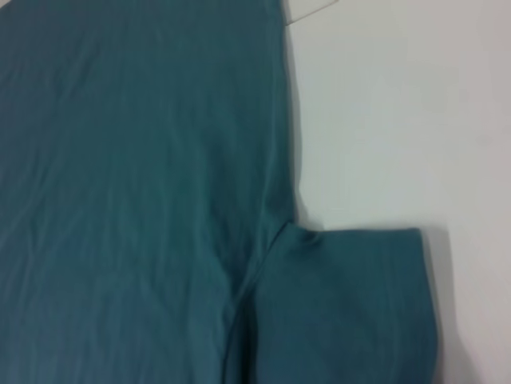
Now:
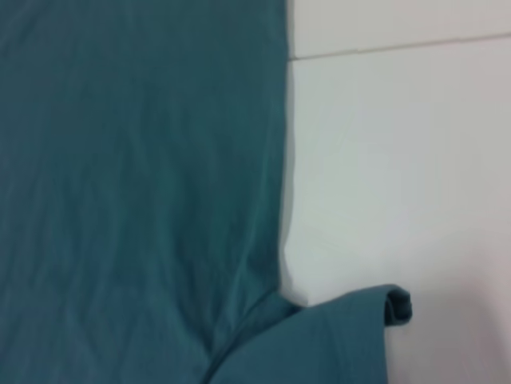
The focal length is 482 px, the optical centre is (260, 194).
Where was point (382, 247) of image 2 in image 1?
[382, 162]
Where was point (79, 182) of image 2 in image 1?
[134, 177]
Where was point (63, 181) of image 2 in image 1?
[122, 179]
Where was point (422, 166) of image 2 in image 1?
[412, 80]
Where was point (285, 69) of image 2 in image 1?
[282, 34]
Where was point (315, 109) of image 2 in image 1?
[311, 60]
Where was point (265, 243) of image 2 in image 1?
[280, 186]
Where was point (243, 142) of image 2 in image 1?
[253, 107]
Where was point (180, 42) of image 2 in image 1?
[196, 42]
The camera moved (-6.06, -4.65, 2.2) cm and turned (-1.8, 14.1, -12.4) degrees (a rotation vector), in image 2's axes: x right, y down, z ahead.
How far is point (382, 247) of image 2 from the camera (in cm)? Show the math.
Match in image 1: (382, 162)
Lens distortion: small
With the camera's turn undone = (382, 162) rotated by (1.8, -14.1, 12.4) degrees = (267, 162)
Shift in x = 267 − 382 = -115 px
Pixels from centre = 267 − 260 = 7 px
Depth = (focal length × move right − pixels from centre × move ahead) ÷ shift = (482 × (-6.06) − 7 × 2.2) ÷ (-115) = (-2920.92 − 15.4) ÷ (-115) = -2936.32 ÷ (-115) = 25.5 cm
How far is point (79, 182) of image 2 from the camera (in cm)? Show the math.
Match in image 1: (134, 177)
Lens distortion: small
With the camera's turn undone = (134, 177) rotated by (1.8, -14.1, 12.4) degrees = (5, 116)
Shift in x = 5 − 79 = -74 px
Pixels from centre = 5 − 260 = -255 px
Depth = (focal length × move right − pixels from centre × move ahead) ÷ shift = (482 × (-6.06) − (-255) × 2.2) ÷ (-74) = (-2920.92 − (-561)) ÷ (-74) = -2359.92 ÷ (-74) = 31.9 cm
